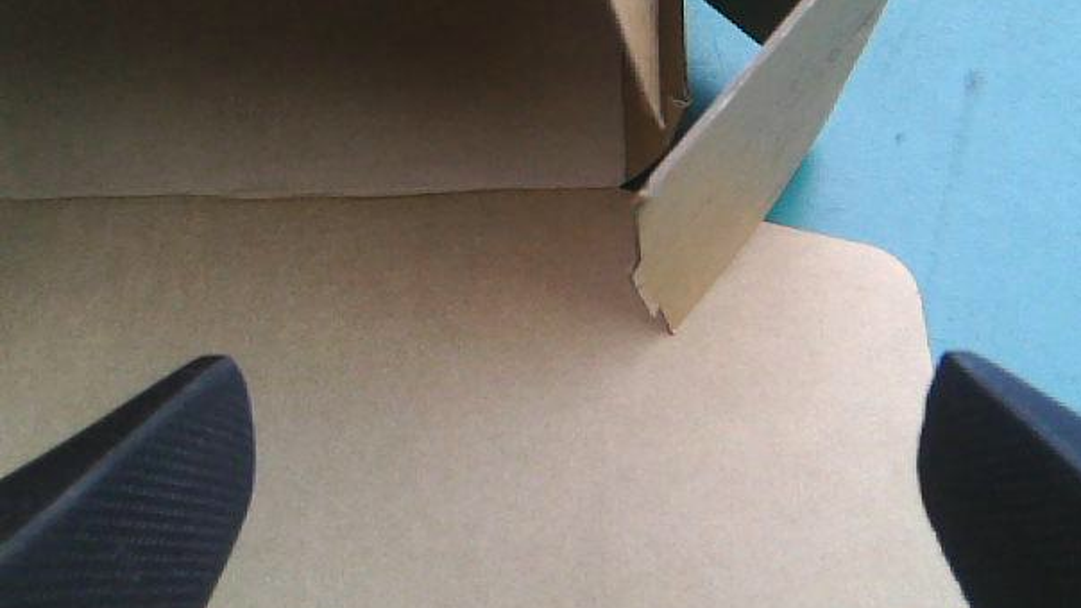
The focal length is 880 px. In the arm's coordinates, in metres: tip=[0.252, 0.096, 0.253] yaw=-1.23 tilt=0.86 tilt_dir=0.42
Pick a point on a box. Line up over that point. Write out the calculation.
Box: pixel (344, 77)
Where the gripper would land: (618, 553)
Error right in the picture ≈ -0.104 m
Error up in the picture ≈ 0.167 m
Picture right, in the arm's axes = (cos(yaw), sin(yaw)) = (cos(-1.23), sin(-1.23)) = (0.334, -0.942)
Picture up, in the arm's axes = (-sin(yaw), cos(yaw)) = (0.942, 0.334)
Move = error right × picture right + error up × picture up = -0.104 × (0.334, -0.942) + 0.167 × (0.942, 0.334) = (0.123, 0.154) m
Target = tip + move = (0.252, 0.096) + (0.123, 0.154) = (0.375, 0.250) m
Distance to move = √(0.123² + 0.154²) = 0.197 m
Lined up already (within 0.02 m)? 0.197 ≥ 0.02, so no
